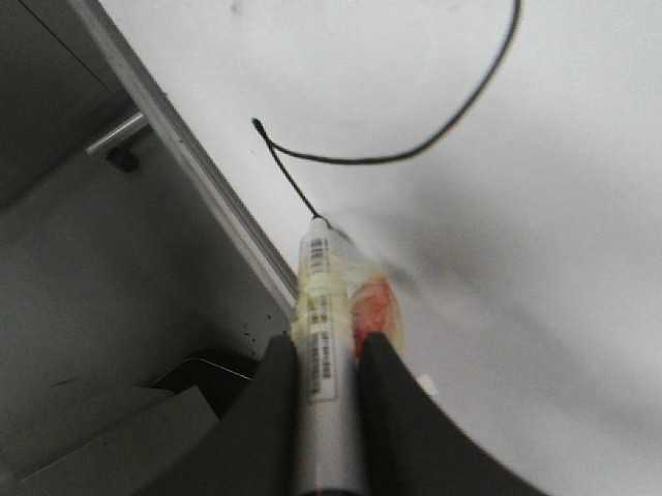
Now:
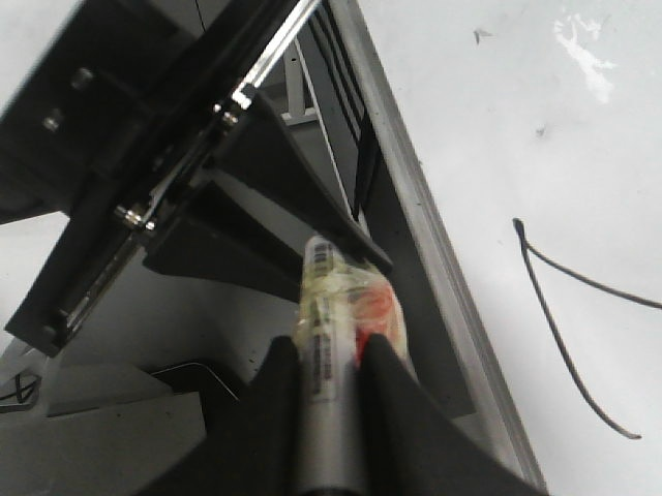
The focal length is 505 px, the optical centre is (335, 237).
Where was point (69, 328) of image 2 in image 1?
moved
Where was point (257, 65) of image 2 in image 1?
moved
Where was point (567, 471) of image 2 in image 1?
hidden
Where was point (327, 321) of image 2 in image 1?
moved
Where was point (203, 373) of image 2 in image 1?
[200, 365]
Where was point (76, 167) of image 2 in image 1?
moved
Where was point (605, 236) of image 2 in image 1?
[323, 102]
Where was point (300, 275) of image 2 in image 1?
moved
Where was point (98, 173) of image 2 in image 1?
moved
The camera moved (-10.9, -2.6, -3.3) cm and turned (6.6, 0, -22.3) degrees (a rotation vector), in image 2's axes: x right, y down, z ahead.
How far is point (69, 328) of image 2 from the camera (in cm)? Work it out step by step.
Match in image 1: it moved, so can't triangulate
Depth by eye: about 17.0 cm
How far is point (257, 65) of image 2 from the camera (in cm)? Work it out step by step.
Match in image 1: it moved, so can't triangulate
Depth by eye: about 14.2 cm
